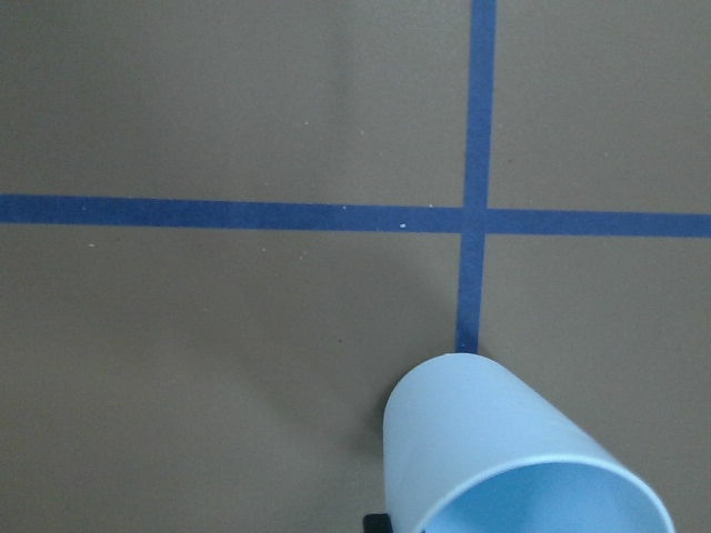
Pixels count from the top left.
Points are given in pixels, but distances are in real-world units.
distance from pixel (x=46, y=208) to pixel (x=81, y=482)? 4.1 inches
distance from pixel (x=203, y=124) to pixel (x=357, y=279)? 3.1 inches
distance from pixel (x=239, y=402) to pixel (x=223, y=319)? 1.3 inches
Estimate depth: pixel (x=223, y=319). 7.6 inches
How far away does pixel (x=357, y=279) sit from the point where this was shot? 7.9 inches
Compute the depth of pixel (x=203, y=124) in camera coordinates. 7.2 inches
